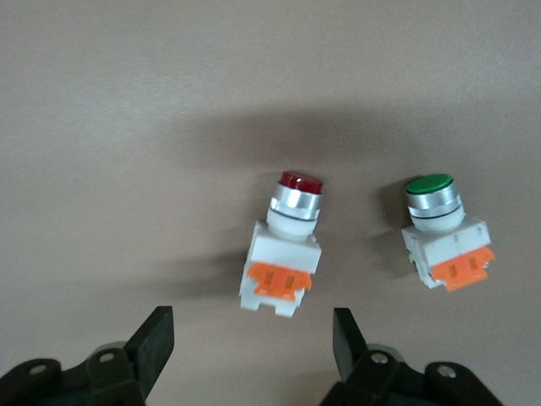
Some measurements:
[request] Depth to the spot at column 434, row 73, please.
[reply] Maybe 19 cm.
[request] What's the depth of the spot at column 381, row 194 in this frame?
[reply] Depth: 20 cm.
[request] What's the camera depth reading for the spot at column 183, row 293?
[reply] 21 cm or so.
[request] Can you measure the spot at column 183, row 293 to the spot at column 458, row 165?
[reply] That's roughly 19 cm.
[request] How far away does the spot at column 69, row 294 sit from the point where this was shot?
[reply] About 21 cm.
